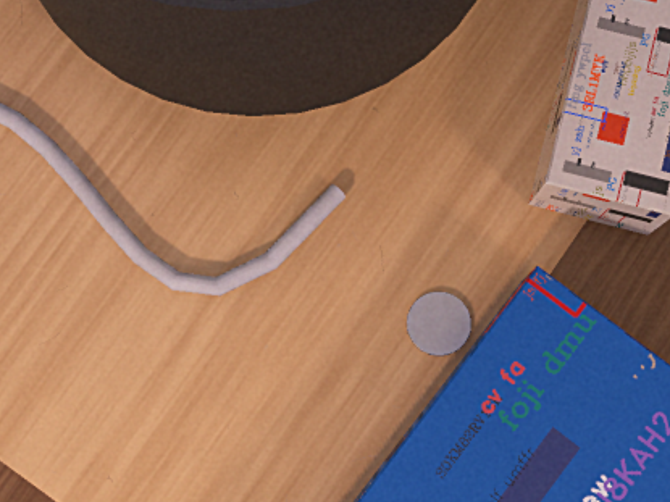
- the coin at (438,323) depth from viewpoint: 0.452 m
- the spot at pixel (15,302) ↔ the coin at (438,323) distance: 0.151 m
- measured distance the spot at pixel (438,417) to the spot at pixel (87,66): 0.182 m
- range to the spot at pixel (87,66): 0.469 m
